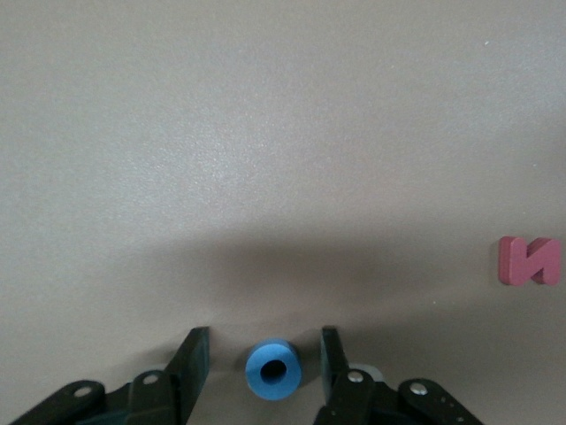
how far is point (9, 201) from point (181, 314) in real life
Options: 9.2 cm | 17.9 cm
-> 9.2 cm
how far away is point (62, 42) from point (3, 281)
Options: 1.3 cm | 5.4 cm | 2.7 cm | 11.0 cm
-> 11.0 cm
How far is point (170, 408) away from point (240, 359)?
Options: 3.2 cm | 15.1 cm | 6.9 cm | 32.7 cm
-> 6.9 cm
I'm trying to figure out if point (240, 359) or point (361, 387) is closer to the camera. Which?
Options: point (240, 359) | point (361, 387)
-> point (361, 387)
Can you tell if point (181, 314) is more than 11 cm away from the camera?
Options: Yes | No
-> Yes
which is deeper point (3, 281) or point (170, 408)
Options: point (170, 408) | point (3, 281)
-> point (3, 281)
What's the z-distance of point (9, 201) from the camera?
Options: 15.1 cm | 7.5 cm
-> 15.1 cm
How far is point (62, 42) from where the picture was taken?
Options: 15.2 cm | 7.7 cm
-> 15.2 cm
